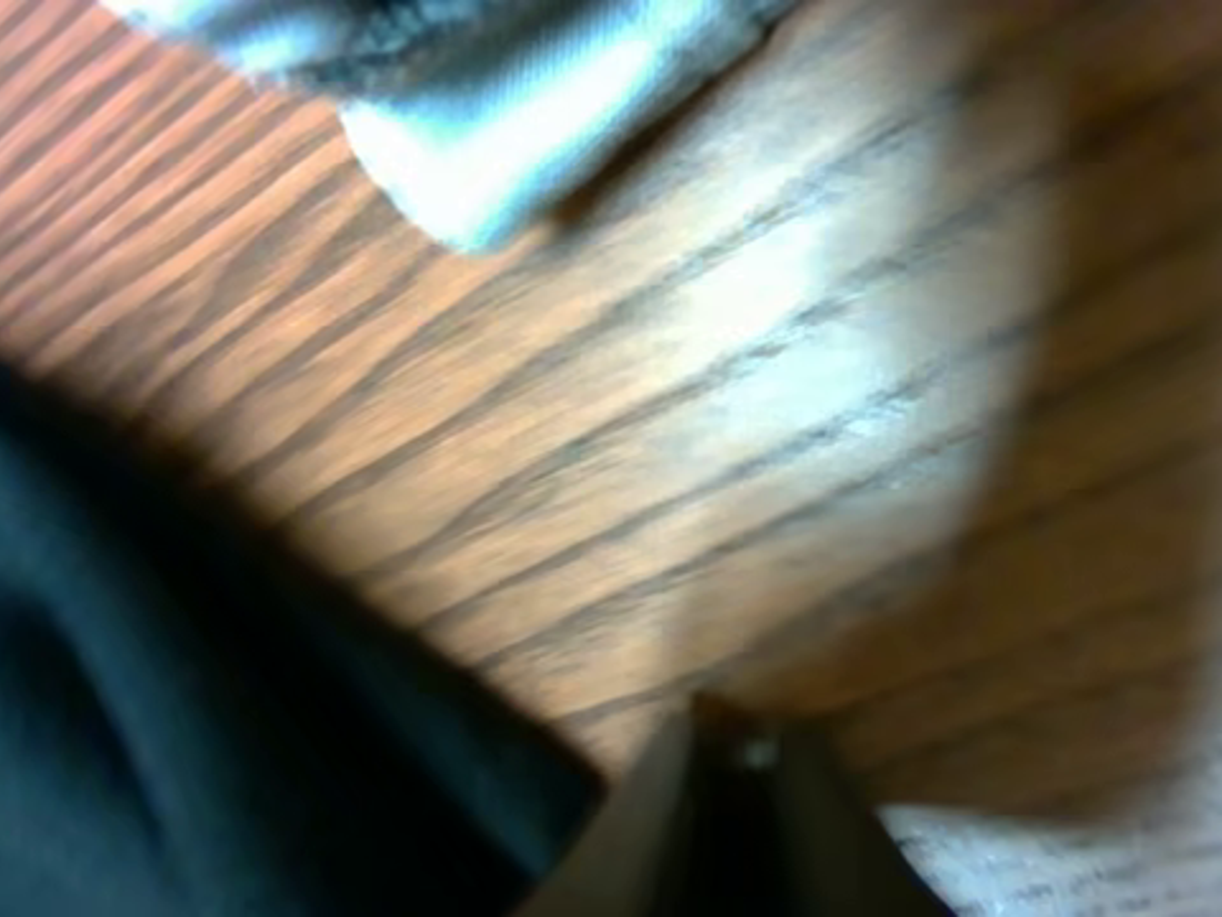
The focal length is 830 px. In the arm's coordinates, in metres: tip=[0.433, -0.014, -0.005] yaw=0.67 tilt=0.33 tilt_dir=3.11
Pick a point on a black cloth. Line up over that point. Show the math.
Black cloth: at (215, 752)
Going straight down, the gripper lands at: (743, 738)
Error right in the image ≈ -0.066 m
Error up in the image ≈ -0.004 m
Image right, in the arm's axes = (cos(yaw), sin(yaw)) = (cos(0.67), sin(0.67)) = (0.784, 0.621)
Image up, in the arm's axes = (-sin(yaw), cos(yaw)) = (-0.621, 0.784)
Move = error right · image right + error up · image up = -0.066 · (0.784, 0.621) + (-0.004) · (-0.621, 0.784) = (-0.049, -0.044) m
Goal = tip + move = (0.433, -0.014) + (-0.049, -0.044) = (0.384, -0.058) m
Length of the move = √((-0.049)² + (-0.044)²) = 0.066 m
Lined up before the move (within 0.02 m)? 0.066 ≥ 0.02, so no
